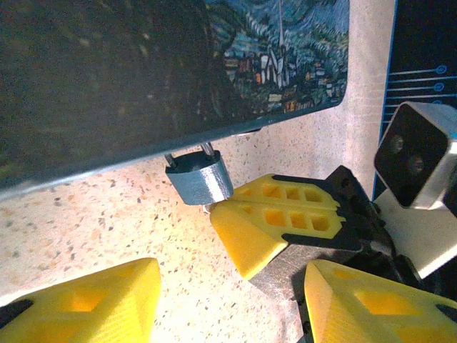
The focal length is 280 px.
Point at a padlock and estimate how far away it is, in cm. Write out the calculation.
Location: (197, 174)
Edges: (173, 184), (225, 168)
Apparent size = √((225 - 173)² + (184 - 168)²) = 54 px
Real size ≈ 2.1 cm
Depth = focal length × real size / apparent size = 280 × 2.1 / 54 = 10.9 cm
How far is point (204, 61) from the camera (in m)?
0.063
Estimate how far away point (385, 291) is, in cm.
6.8
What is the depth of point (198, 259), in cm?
18.2
